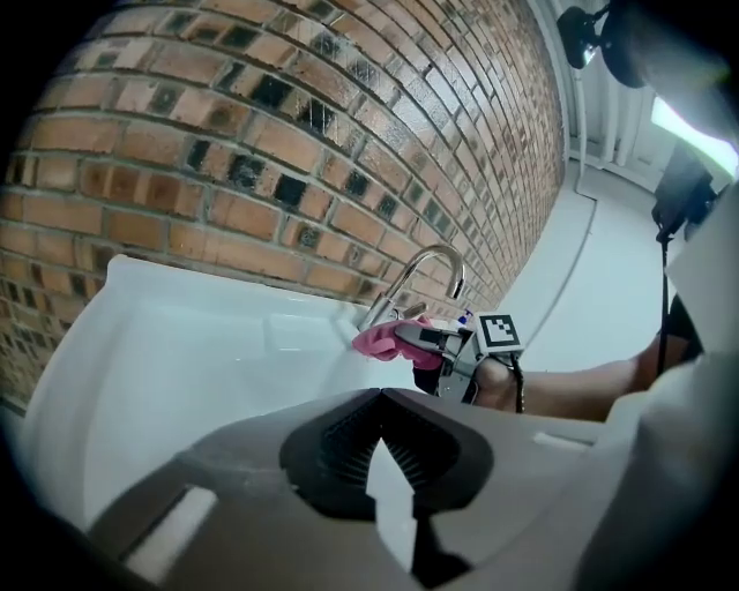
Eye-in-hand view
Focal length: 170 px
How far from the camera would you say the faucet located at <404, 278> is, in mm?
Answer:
361 millimeters
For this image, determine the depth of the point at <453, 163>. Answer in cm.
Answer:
33.9 centimeters
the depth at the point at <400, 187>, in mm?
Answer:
317 millimeters
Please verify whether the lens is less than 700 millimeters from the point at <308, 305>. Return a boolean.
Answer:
true
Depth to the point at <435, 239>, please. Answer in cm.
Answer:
45.6 centimeters
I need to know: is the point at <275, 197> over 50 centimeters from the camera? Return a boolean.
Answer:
false
